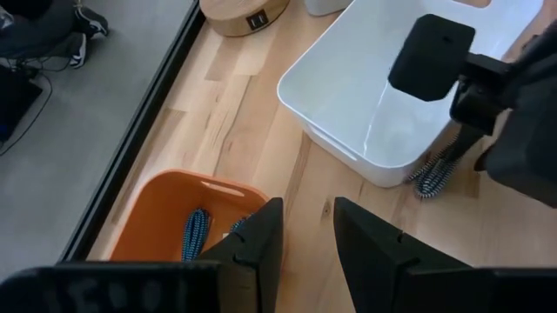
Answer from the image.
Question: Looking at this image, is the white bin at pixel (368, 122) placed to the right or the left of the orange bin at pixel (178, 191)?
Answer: Right.

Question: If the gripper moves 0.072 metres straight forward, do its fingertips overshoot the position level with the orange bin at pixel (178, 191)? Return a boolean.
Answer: False

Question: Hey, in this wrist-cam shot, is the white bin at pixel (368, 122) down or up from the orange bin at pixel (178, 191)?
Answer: Up.

